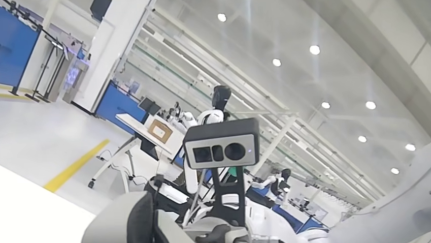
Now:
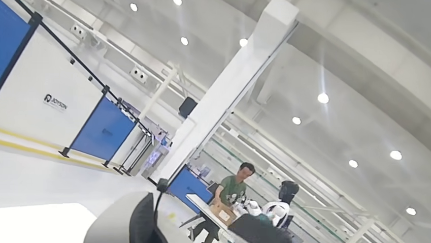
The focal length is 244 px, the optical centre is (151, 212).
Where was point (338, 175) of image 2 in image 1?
[263, 75]
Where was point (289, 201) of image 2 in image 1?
[222, 108]
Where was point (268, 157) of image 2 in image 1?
[197, 63]
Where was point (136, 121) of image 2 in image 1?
[39, 30]
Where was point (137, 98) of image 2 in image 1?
[36, 1]
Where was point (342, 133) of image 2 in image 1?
[266, 29]
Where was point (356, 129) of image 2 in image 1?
[279, 23]
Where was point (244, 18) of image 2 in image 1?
out of view
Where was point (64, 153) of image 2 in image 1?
out of view
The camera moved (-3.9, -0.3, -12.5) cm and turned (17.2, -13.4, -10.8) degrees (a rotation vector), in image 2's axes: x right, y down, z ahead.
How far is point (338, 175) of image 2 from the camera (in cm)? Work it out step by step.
Match in image 1: (263, 75)
Lens distortion: too large to triangulate
Depth ≈ 539.5 cm
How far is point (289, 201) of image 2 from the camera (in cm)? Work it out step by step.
Match in image 1: (222, 108)
Lens distortion: small
Corrected for the turn = (222, 108) rotated by (-17.2, 13.4, 10.8) degrees = (294, 201)
Disparity in x = 294 - 289 = 5 px, too small to triangulate
Depth ≈ 265.1 cm
